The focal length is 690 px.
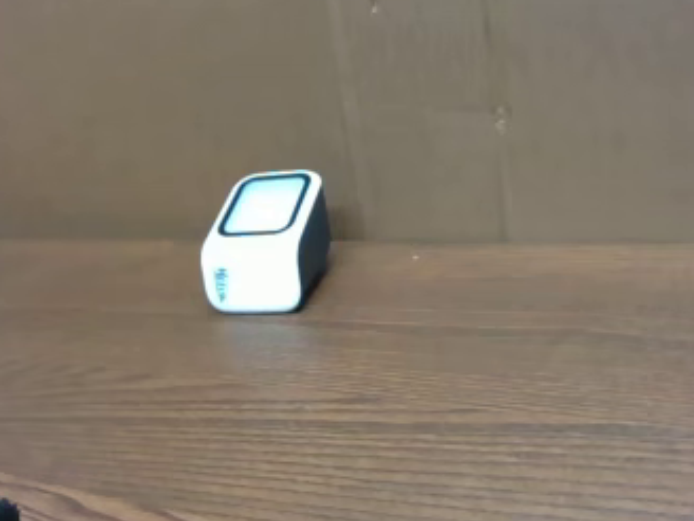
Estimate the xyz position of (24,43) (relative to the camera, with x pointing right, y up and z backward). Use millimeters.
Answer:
(-378, 255, -822)

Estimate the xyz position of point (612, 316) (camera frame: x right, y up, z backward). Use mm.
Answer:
(193, -41, -491)

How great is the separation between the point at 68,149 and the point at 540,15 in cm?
59.6

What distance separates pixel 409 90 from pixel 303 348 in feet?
0.855

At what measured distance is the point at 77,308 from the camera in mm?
679

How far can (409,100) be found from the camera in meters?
0.632

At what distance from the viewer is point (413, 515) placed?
34.8cm

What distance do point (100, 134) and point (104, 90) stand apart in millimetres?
59

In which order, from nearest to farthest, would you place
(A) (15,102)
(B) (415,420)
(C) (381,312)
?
(B) (415,420) < (C) (381,312) < (A) (15,102)

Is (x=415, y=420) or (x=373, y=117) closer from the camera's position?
(x=415, y=420)

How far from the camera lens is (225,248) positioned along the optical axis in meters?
0.584

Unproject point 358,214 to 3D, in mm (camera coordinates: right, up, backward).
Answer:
(13, 46, -709)

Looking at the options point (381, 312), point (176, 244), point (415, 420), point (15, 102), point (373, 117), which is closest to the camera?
point (415, 420)

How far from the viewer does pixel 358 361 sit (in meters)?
0.495

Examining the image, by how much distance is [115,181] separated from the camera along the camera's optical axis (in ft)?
2.798

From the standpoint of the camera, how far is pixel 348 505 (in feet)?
1.196

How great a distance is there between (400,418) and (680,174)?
0.325 meters

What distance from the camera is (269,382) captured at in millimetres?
492

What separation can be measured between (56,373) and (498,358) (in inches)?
13.84

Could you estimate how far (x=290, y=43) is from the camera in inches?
25.91

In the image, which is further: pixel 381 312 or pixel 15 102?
pixel 15 102

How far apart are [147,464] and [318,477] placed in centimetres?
11.5

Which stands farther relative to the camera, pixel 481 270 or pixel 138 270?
pixel 138 270
